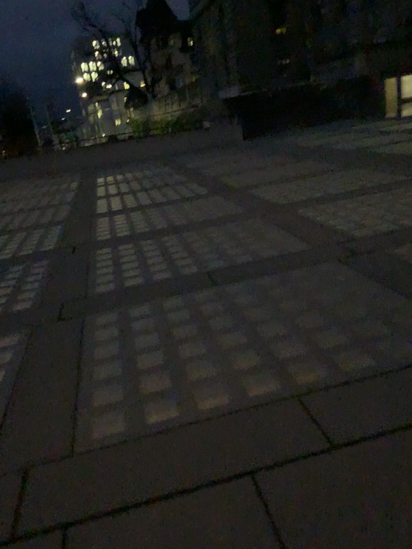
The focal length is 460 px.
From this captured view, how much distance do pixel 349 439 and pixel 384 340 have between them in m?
0.89

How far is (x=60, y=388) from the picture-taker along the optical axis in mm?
2703

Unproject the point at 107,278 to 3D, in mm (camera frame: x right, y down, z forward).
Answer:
(-960, 101, 4492)

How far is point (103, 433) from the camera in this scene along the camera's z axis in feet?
7.36

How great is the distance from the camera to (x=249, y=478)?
1.83 metres

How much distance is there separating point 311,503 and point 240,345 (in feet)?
4.23

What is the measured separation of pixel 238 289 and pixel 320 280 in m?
0.67

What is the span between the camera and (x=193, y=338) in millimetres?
3068

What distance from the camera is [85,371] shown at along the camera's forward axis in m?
2.86

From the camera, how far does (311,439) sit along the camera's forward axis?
199 centimetres

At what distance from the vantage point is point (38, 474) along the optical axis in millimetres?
2021

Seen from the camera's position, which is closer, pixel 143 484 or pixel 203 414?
pixel 143 484

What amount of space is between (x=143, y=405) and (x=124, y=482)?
547mm

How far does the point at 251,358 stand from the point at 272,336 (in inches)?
11.3

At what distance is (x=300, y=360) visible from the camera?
2.63 m

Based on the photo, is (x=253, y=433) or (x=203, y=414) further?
(x=203, y=414)

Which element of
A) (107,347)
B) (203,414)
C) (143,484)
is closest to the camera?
(143,484)

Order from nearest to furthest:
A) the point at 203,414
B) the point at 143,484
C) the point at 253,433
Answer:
the point at 143,484, the point at 253,433, the point at 203,414

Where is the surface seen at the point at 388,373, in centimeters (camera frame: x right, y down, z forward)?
(95, 54, 236)

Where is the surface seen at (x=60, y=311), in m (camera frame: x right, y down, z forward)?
(-1.23, 0.36, 3.88)

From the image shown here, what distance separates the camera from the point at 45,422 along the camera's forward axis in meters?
2.39

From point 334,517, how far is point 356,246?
3.12 meters
